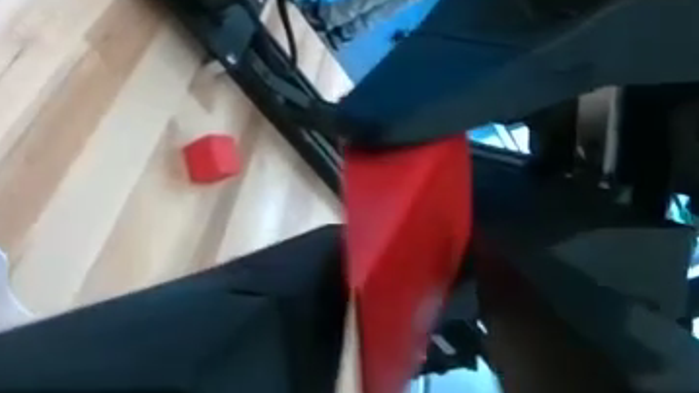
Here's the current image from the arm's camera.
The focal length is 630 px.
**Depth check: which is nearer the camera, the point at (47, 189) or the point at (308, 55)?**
The point at (47, 189).

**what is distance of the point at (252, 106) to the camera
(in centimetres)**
Looks like 58.5 cm.

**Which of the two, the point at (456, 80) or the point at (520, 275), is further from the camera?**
It's the point at (456, 80).

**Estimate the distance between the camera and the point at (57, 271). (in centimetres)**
Looks like 36.9 cm.

